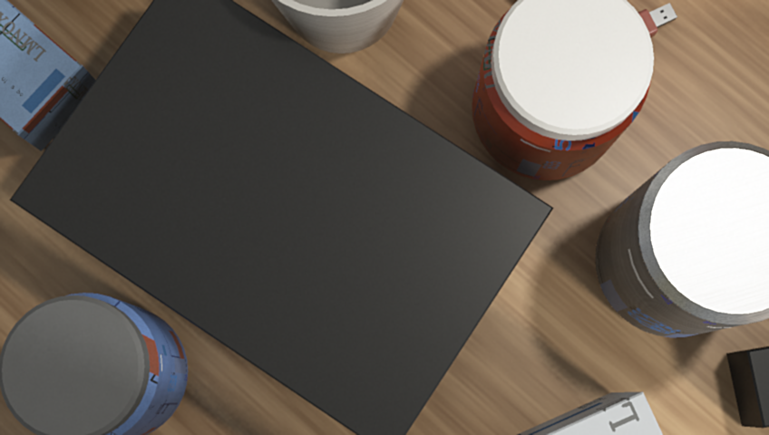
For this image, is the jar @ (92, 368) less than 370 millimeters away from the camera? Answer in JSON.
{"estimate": false}
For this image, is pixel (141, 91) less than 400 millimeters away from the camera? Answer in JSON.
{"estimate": false}
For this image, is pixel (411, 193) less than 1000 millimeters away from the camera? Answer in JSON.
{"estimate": true}
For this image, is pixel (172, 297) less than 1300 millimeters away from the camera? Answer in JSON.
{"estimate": true}
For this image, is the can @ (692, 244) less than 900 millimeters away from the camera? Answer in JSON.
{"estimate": true}
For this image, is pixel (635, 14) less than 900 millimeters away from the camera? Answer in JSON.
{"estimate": true}
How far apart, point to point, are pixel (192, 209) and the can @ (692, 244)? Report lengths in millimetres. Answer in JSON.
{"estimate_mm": 211}
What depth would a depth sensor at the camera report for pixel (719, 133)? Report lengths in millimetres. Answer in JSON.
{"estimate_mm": 595}
